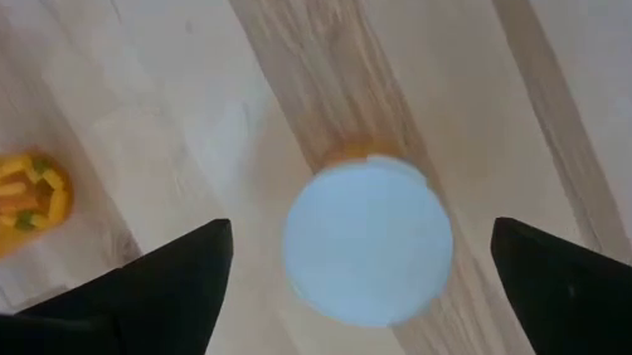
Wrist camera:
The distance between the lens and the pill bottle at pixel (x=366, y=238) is 10.5 cm.
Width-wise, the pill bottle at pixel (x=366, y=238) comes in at 4.4 cm.
